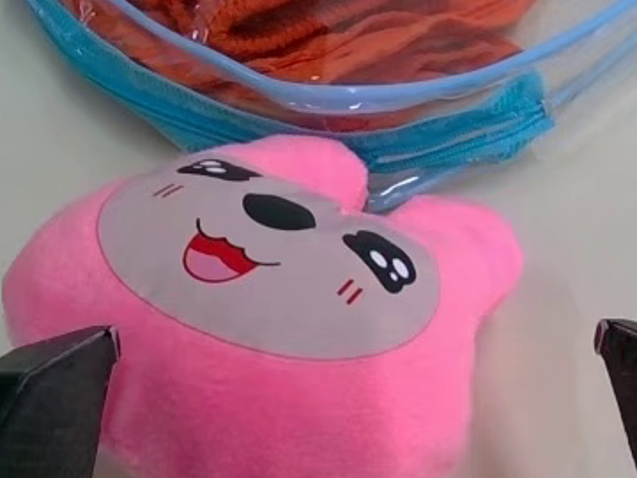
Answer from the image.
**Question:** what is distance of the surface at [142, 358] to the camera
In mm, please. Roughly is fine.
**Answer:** The surface at [142, 358] sits about 106 millimeters away.

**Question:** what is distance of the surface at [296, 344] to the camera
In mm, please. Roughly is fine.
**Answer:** The surface at [296, 344] sits about 107 millimeters away.

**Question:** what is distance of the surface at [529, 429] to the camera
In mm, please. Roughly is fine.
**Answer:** The surface at [529, 429] sits about 144 millimeters away.

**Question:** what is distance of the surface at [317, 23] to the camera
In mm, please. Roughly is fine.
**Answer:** The surface at [317, 23] sits about 207 millimeters away.

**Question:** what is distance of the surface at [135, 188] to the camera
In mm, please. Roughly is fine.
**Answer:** The surface at [135, 188] sits about 127 millimeters away.

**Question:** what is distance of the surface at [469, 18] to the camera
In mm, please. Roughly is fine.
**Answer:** The surface at [469, 18] sits about 219 millimeters away.

